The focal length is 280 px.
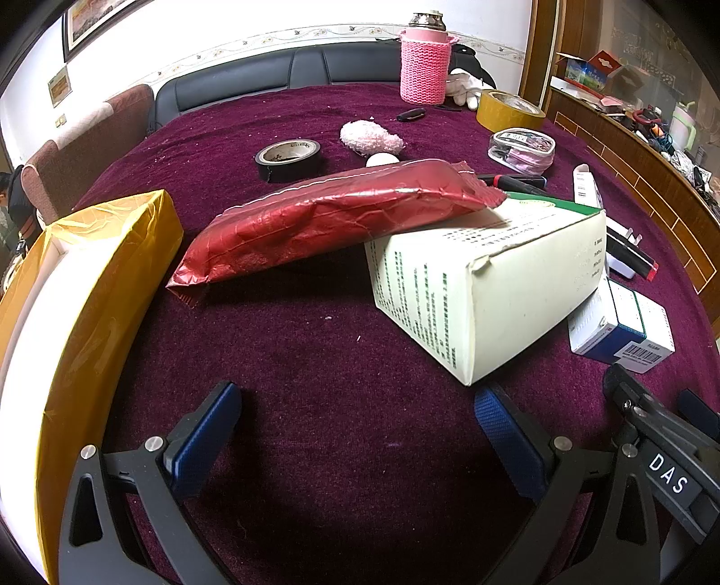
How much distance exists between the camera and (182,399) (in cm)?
10.6

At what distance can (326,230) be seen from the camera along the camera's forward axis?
10.2 cm

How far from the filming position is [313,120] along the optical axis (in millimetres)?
304

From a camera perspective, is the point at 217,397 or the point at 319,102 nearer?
the point at 217,397

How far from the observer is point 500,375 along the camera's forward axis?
115mm

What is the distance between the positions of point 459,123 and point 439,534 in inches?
16.98

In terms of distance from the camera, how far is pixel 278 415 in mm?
105

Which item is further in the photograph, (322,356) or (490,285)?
(322,356)

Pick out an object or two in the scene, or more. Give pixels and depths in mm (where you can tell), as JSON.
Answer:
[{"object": "pale green-printed carton", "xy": [485, 279], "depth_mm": 75}, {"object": "pink knitted flask", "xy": [425, 63]}, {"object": "black tape roll", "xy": [287, 158]}, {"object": "yellow tape roll", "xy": [508, 110], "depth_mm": 267}, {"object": "fluffy pink ball", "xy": [371, 137], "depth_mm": 209}, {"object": "red foil packet", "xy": [323, 223], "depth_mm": 100}]

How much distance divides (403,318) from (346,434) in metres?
0.053

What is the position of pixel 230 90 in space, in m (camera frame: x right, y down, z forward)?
(-0.633, -1.041, 0.947)

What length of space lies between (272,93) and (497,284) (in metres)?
0.607

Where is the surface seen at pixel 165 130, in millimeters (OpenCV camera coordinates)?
(-394, -350, 375)

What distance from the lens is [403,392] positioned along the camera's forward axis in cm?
11.1

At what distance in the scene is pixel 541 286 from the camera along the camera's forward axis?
8.6 centimetres

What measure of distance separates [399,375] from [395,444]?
0.098 ft

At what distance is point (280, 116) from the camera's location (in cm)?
31.9
